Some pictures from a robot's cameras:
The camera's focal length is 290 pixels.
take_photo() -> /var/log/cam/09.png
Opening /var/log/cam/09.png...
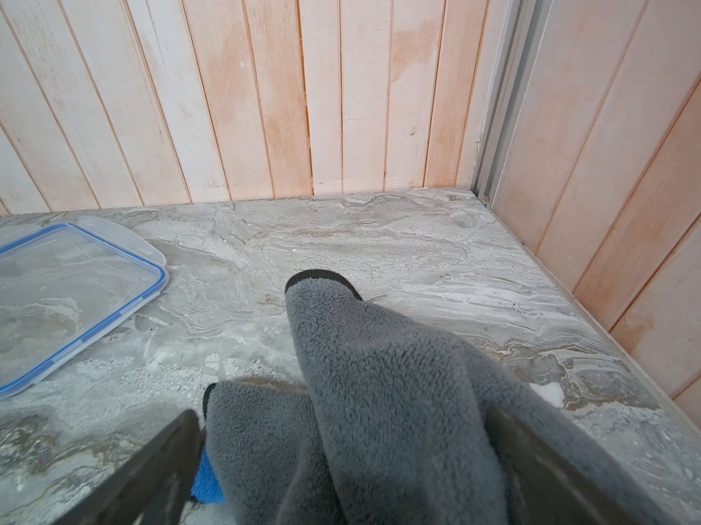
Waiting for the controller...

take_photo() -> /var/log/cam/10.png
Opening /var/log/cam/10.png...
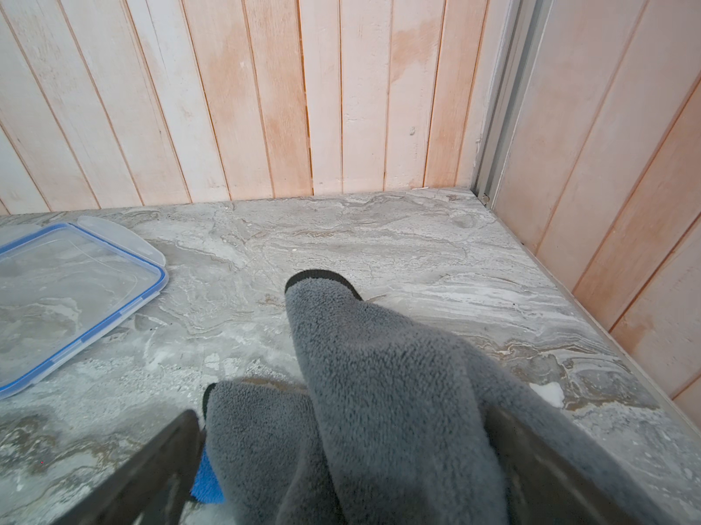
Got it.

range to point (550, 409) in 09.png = 4 inches
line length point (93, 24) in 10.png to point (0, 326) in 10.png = 14 inches
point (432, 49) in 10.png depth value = 16 inches
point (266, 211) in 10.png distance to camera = 17 inches
